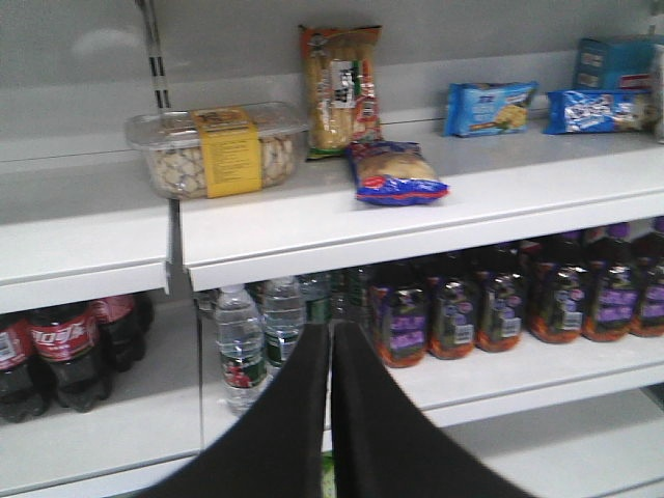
Measure how much further back point (585, 129) is relative to point (281, 472).
1. 81 cm 2. 49 cm

1.

Not the pixel distance, the real one: how far is point (281, 472) from point (327, 87)?
1. 76 cm 2. 50 cm

1.

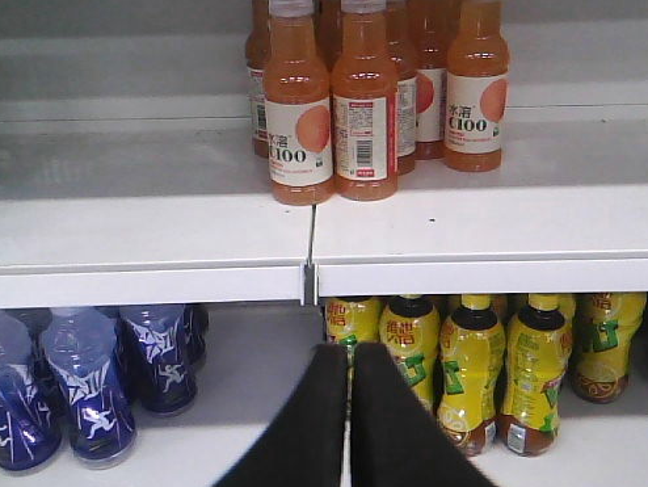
Measure how much further back point (109, 11) is relative to point (316, 29).
1. 18 cm 2. 36 cm

1.

Not the pixel distance, the real one: how far is point (344, 17) from point (311, 469)?
1. 119 cm 2. 56 cm

2.

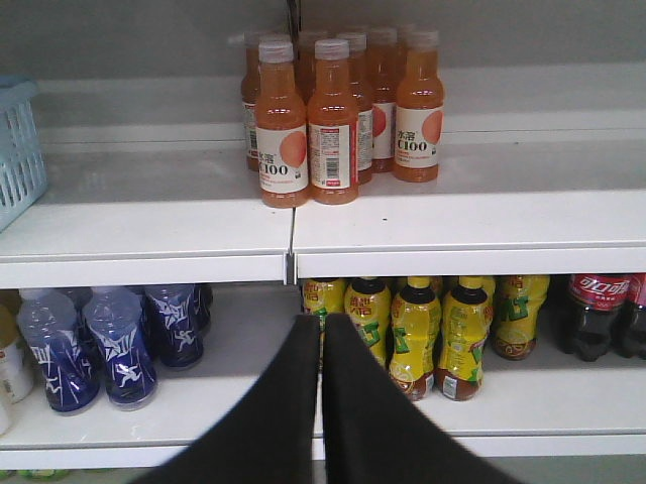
Measure how much further back point (217, 327) is relative to point (498, 159).
1. 12 cm 2. 23 cm

1.

Not the pixel distance, the real one: how far is point (98, 370) from point (169, 233)?
1. 136 cm 2. 285 cm 3. 65 cm 4. 31 cm

4.

